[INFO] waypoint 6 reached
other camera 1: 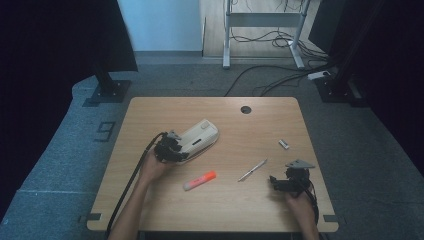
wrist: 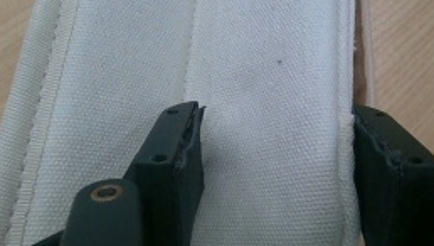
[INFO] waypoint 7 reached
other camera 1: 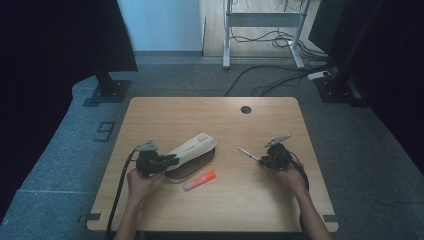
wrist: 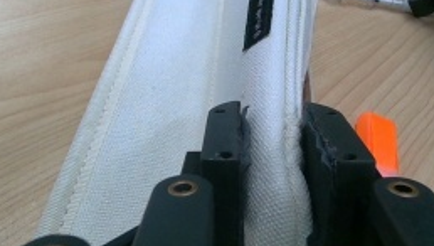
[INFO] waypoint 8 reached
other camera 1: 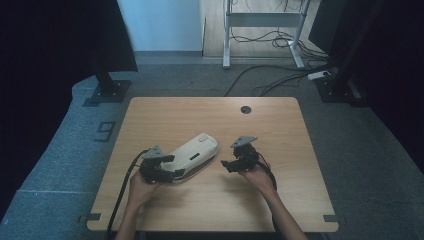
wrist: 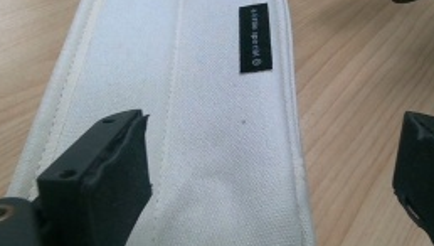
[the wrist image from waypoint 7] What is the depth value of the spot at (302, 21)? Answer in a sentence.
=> As far as I can tell, the spot at (302, 21) is 0.148 meters from the camera.
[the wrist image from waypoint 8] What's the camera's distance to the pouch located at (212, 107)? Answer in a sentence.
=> The distance between the camera and the pouch located at (212, 107) comes out to 0.191 meters.
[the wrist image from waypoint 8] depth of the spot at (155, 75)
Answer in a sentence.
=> The spot at (155, 75) has a depth from the camera of 0.208 meters.
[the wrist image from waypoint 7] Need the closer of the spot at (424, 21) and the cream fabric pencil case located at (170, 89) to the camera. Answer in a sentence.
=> Looking at the spot at (424, 21) and the cream fabric pencil case located at (170, 89), what sits nearer the lens is the cream fabric pencil case located at (170, 89).
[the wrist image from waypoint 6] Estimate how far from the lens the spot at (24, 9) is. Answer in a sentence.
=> The estimated depth of the spot at (24, 9) from the camera is 0.153 meters.
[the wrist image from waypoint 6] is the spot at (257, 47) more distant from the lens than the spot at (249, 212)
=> yes
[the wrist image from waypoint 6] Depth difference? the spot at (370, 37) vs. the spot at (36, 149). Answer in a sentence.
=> The difference in camera distance, the spot at (370, 37) minus the spot at (36, 149), is 0.025 meters.
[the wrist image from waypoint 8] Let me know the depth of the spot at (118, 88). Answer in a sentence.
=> From where the picture was taken, the spot at (118, 88) is about 0.200 meters away.
